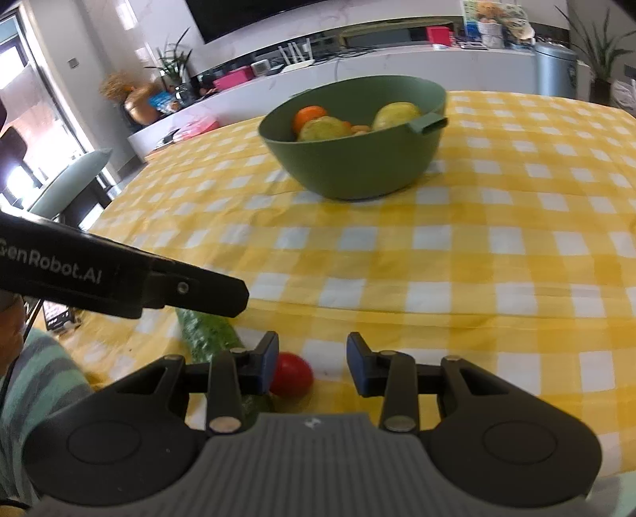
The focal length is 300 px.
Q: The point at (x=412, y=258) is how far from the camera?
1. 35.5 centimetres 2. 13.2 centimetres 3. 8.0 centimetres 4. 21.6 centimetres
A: 4
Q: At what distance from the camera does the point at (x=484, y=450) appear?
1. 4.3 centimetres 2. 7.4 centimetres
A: 1
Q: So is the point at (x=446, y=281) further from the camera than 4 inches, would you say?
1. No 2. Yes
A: 2
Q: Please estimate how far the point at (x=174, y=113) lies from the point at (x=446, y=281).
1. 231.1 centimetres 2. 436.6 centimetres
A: 1
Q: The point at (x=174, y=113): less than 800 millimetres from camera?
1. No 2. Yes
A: 1
